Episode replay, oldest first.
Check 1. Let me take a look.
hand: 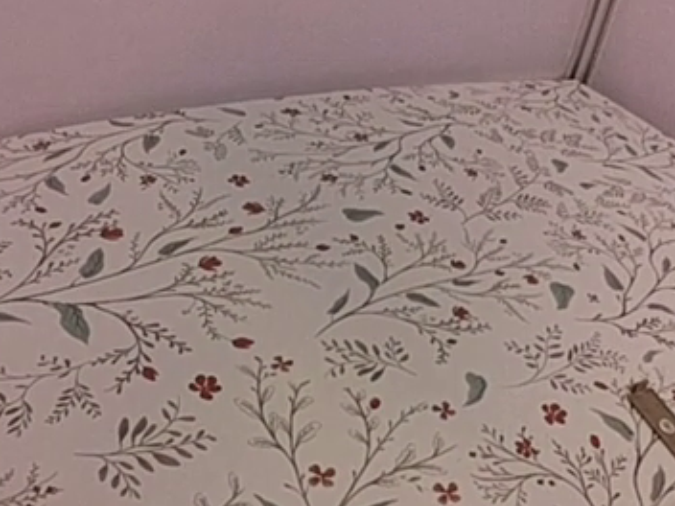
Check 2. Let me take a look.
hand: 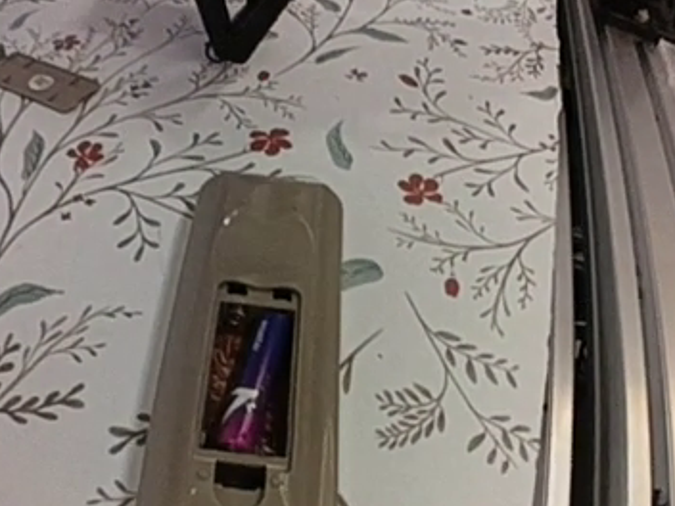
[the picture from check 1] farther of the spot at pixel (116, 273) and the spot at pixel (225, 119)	The spot at pixel (225, 119)
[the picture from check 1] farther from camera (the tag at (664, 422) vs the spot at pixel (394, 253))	The spot at pixel (394, 253)
